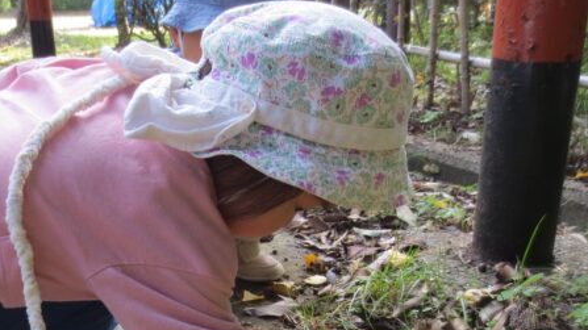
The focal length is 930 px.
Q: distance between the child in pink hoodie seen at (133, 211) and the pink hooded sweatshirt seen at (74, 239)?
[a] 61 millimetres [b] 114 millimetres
a
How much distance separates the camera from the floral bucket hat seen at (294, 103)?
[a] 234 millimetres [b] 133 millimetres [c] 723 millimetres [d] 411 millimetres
c
